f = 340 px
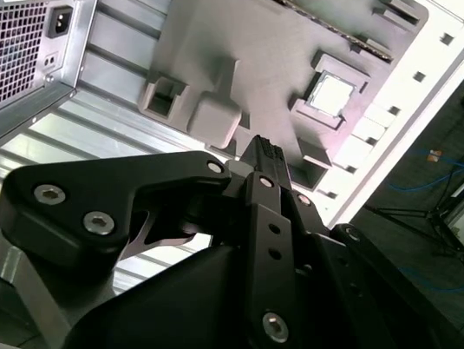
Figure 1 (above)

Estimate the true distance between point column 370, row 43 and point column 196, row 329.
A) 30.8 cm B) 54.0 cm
A
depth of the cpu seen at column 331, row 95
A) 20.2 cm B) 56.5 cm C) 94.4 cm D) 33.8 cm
D
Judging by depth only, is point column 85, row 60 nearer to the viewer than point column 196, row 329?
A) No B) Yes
A
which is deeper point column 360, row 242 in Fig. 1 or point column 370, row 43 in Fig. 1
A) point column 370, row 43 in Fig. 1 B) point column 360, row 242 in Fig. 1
A
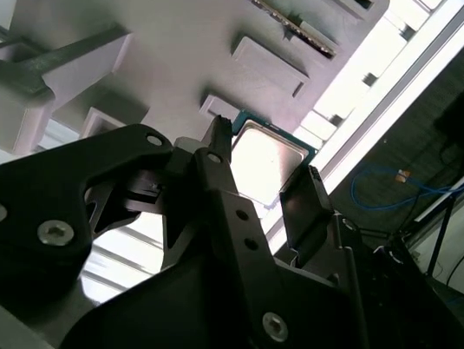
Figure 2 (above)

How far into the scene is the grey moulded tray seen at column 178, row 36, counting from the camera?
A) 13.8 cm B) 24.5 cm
B
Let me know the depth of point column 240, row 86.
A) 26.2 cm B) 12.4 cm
A
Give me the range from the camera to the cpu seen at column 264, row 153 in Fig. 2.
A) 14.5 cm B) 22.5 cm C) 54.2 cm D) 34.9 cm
A
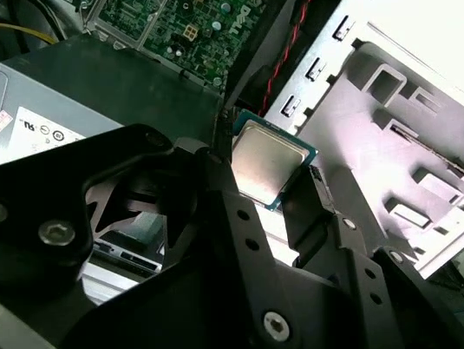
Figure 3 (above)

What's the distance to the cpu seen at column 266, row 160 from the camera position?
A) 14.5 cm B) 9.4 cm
A
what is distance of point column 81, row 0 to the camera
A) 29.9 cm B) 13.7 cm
A
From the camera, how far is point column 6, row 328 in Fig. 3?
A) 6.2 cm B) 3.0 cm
A
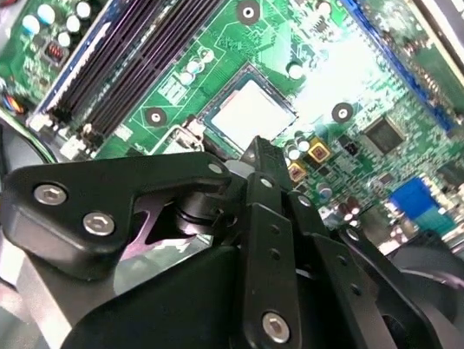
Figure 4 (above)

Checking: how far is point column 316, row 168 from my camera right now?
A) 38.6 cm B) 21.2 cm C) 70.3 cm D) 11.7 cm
B
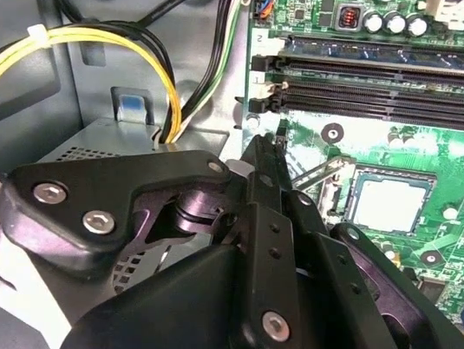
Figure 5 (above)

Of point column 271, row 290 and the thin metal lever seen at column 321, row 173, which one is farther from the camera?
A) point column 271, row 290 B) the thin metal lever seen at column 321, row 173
B
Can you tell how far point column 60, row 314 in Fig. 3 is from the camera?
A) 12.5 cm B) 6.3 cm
B
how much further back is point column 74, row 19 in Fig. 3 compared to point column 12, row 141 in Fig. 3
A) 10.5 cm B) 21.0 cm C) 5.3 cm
A
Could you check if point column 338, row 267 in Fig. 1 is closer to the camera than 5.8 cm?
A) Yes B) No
B
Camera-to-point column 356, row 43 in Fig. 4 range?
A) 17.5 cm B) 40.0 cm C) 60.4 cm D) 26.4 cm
A
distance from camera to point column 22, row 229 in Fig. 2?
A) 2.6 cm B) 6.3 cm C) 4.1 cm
B
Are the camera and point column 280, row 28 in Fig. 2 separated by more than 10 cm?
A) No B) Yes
B
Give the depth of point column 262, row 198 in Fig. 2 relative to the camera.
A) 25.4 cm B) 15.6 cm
B
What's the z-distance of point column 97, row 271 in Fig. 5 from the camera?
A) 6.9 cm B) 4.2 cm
A
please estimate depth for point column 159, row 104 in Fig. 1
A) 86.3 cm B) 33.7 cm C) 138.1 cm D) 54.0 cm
B
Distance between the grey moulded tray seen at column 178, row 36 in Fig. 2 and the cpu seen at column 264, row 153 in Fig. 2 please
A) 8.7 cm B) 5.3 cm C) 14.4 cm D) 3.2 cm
C
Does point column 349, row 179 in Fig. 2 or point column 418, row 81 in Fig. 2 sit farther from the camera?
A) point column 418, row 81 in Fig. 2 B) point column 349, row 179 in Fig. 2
B
